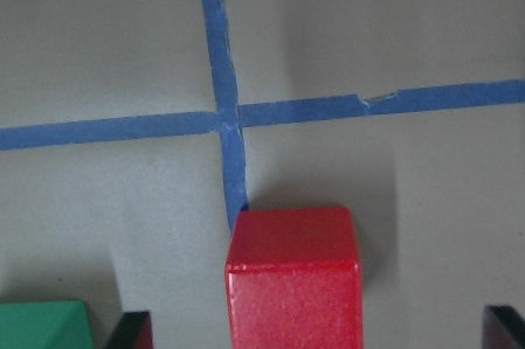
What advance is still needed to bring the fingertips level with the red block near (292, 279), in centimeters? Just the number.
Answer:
3.3
